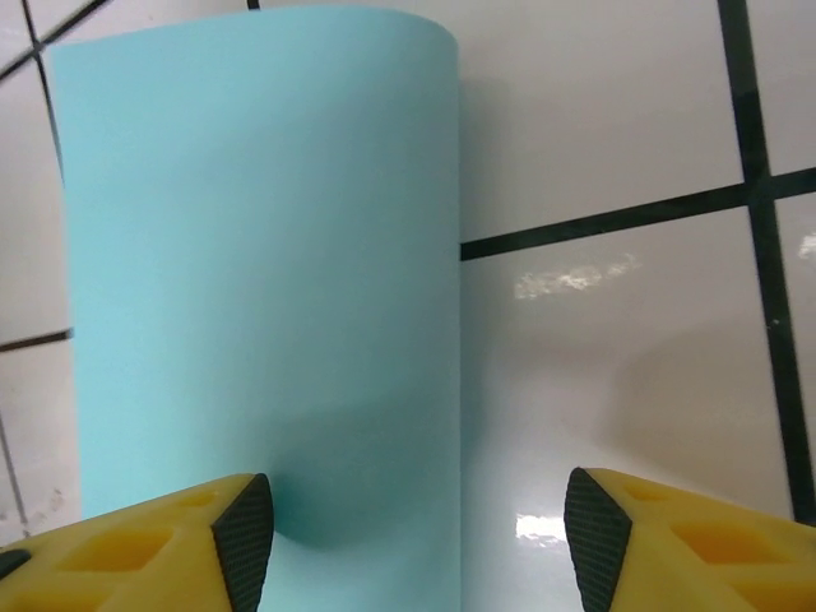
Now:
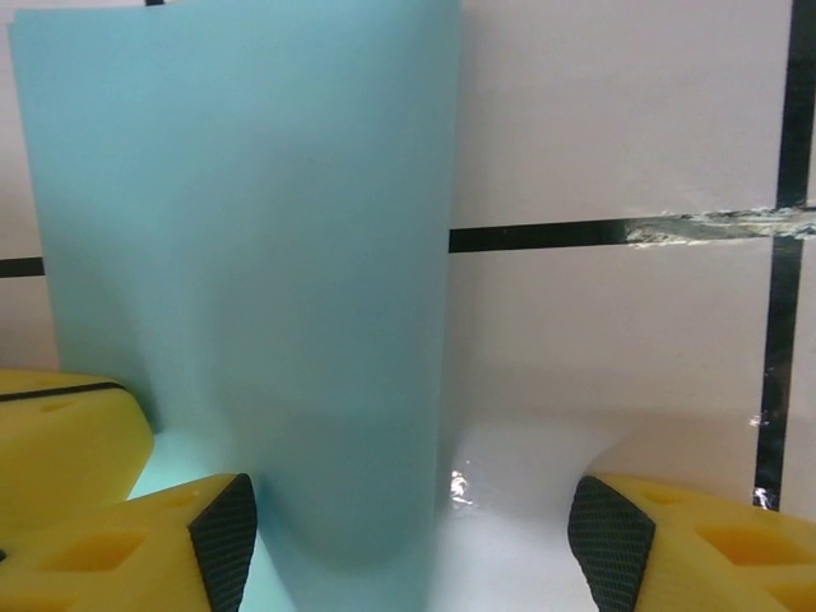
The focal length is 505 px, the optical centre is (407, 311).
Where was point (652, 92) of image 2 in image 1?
[622, 110]
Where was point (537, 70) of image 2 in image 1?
[532, 111]
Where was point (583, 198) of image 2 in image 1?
[581, 199]
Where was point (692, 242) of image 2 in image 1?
[678, 222]
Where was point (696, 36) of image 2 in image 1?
[650, 62]
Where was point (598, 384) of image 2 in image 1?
[619, 351]
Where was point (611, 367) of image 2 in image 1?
[627, 336]
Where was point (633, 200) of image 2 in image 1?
[622, 195]
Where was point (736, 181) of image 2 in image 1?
[705, 167]
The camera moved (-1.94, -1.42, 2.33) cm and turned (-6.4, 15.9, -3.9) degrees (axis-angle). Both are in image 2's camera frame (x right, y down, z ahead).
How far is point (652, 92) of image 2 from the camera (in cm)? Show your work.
Match in image 1: (622, 110)
Lens distortion: small
Without the rotation = (622, 110) rotated by (6.4, -15.9, 3.9) degrees = (491, 71)
Parallax in x = 491 - 652 = -161 px
Pixels from centre = 491 - 407 = 84 px
Depth = (focal length × move right - pixels from centre × move ahead) / parallax = (505 × (-1.94) - 84 × 2.33) / (-161) = (-979.7 - 195.72) / (-161) = -1175.42 / (-161) = 7.3 cm
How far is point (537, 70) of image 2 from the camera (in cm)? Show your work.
Match in image 1: (532, 111)
Lens distortion: small
Without the rotation = (532, 111) rotated by (6.4, -15.9, 3.9) degrees = (407, 55)
Parallax in x = 407 - 537 = -130 px
Pixels from centre = 407 - 407 = 0 px
Depth = (focal length × move right - pixels from centre × move ahead) / parallax = (505 × (-1.94) - 0 × 2.33) / (-130) = (-979.7 - 0) / (-130) = -979.7 / (-130) = 7.5 cm
